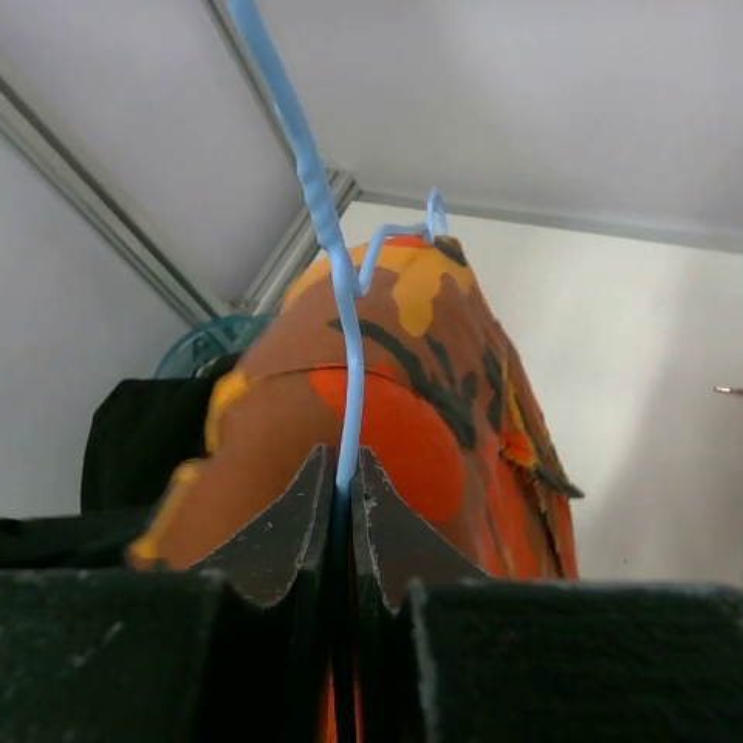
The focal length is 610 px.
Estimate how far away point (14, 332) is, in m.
0.556
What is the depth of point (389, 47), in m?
0.632
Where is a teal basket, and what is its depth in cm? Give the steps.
Pixel: (229, 333)
Endpoints: (154, 372), (263, 316)
Span in the image = sqrt((263 - 154)^2 + (372 - 316)^2) = 123 px
Physical span: about 13.9 cm
Depth = focal length * physical span / span in the image = 610 * 13.9 / 123 = 68.9 cm
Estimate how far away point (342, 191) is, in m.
0.846
